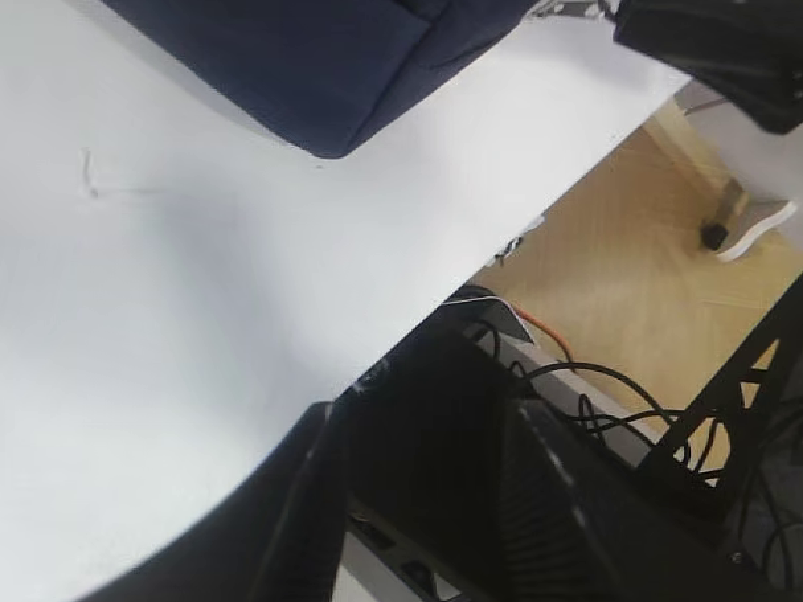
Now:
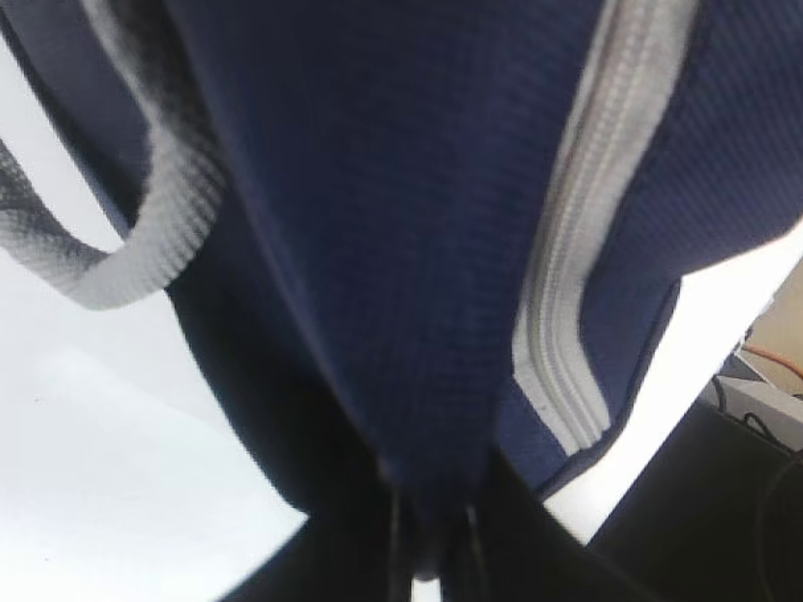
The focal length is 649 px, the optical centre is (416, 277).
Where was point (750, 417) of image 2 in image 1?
[516, 365]
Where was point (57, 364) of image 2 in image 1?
out of view
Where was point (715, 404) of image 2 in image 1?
[489, 351]
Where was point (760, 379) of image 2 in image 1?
[531, 341]
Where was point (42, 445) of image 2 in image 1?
out of view
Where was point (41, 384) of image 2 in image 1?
out of view
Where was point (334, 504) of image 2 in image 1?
on the gripper
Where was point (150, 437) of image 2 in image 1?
out of view
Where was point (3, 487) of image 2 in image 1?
out of view
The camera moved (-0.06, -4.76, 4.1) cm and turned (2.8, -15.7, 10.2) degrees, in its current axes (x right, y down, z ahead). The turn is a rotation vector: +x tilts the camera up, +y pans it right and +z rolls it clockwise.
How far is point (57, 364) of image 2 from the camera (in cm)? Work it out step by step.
Same point in image 1: out of view, so can't triangulate
Depth ≈ 26.3 cm
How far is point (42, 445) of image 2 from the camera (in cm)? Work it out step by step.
Same point in image 1: out of view, so can't triangulate
Depth ≈ 26.0 cm
